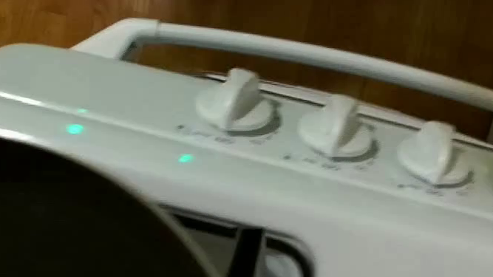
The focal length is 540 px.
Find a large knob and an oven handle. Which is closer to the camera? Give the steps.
Large knob: at (429, 154), depth ≈ 35.0 cm
Oven handle: at (116, 43), depth ≈ 44.3 cm
Depths: 35.0 < 44.3
Answer: large knob
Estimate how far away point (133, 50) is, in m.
0.452
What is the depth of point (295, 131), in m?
0.373
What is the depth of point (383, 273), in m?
0.324
